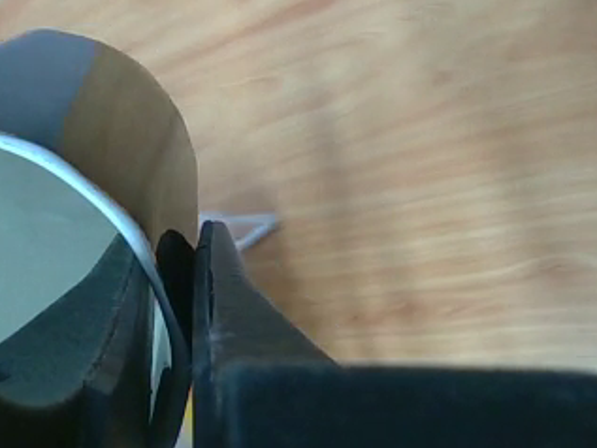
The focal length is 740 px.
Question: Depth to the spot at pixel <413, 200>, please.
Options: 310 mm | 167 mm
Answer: 310 mm

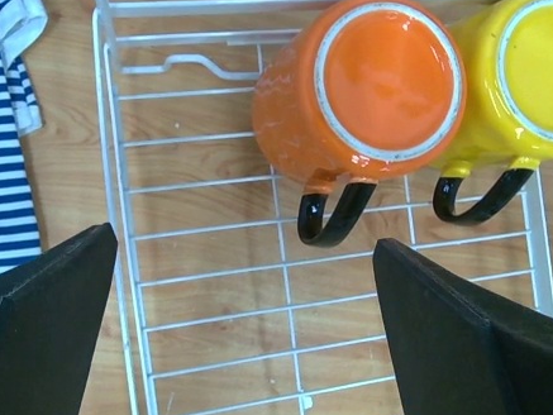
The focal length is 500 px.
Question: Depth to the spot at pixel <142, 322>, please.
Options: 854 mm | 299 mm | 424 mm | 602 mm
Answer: 299 mm

